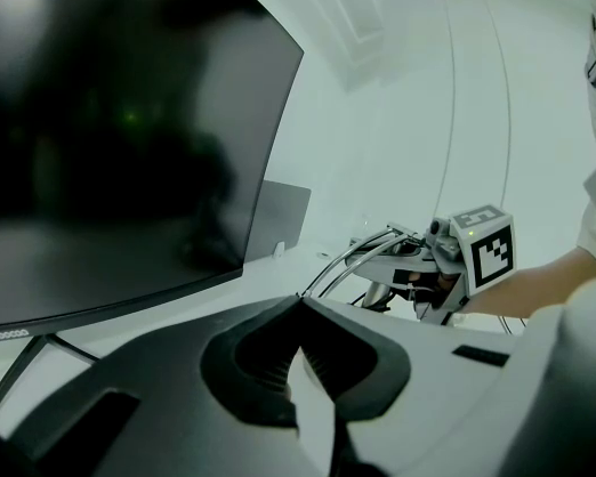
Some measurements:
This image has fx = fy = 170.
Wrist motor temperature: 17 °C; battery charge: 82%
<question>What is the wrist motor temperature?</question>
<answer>17 °C</answer>
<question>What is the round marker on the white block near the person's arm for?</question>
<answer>The marker on the white block is square, not round.</answer>
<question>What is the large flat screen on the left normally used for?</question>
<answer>It is used to display images, text or video from a computer.</answer>
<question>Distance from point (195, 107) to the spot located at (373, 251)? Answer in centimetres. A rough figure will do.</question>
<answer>Approximately 23 cm</answer>
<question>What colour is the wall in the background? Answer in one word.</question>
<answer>White</answer>
